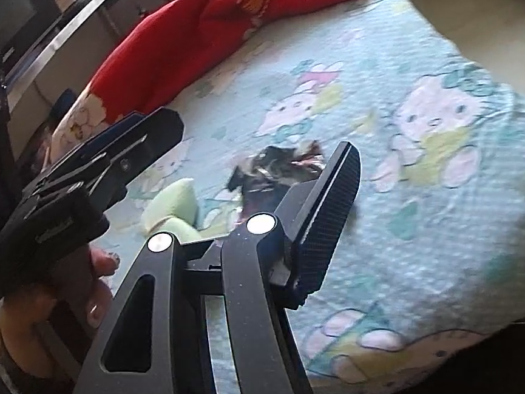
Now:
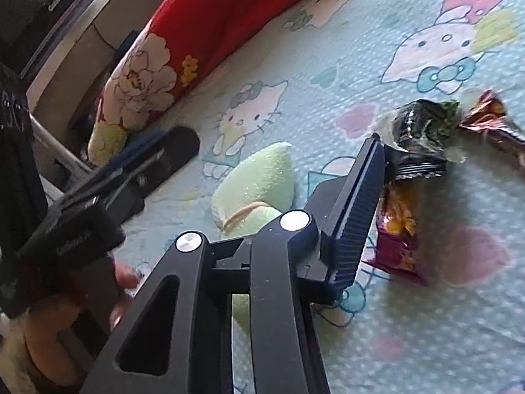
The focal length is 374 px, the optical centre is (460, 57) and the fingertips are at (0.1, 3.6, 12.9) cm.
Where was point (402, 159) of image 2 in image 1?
[251, 181]
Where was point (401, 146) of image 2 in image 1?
[251, 173]
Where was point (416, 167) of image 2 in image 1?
[257, 185]
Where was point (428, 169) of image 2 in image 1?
[264, 186]
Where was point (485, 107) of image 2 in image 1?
[310, 150]
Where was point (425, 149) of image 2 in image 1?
[265, 174]
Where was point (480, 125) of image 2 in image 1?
[304, 161]
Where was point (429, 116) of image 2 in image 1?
[274, 157]
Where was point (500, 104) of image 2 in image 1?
[319, 148]
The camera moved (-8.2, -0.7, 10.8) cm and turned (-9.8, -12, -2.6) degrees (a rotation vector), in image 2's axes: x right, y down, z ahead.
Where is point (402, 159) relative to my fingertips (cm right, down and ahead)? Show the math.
Match in image 1: (251, 181)
Lens distortion: too large to triangulate
Depth by eye ≈ 18.1 cm
Right of the camera ≈ -2.9 cm
Down from the camera ≈ 5.1 cm
Offset = (right, down, depth) - fingertips = (-2.9, 5.1, 18.1) - (0.1, 3.6, 12.9) = (-3.0, 1.5, 5.2) cm
Between the fingers? no
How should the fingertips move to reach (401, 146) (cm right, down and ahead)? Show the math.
Match in image 1: (251, 173)
Lens distortion: too large to triangulate
Depth by eye ≈ 18.7 cm
Right of the camera ≈ -3.0 cm
Down from the camera ≈ 4.6 cm
Offset = (right, down, depth) - fingertips = (-3.0, 4.6, 18.7) - (0.1, 3.6, 12.9) = (-3.1, 1.0, 5.8) cm
Between the fingers? no
